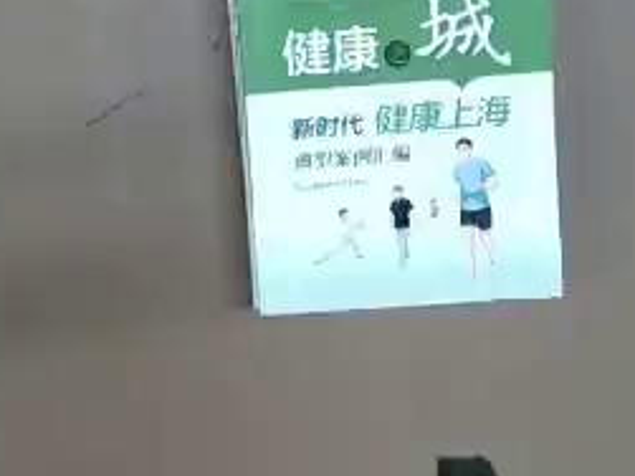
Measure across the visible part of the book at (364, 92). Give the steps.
Actual size: about 17.6 cm
Edge pixels: (236, 101), (552, 80)
Apparent size = sqrt((552 - 236)^2 + (101 - 80)^2) = 317 px
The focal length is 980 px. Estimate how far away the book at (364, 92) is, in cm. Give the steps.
Depth = focal length * actual size / apparent size = 980 * 17.6 / 317 = 54.4 cm
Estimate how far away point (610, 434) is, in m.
0.611
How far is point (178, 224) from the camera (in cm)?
59.3
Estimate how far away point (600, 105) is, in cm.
58.6
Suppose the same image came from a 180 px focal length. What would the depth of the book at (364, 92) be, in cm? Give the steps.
Depth = focal length * actual size / apparent size = 180 * 17.6 / 317 = 10.0 cm
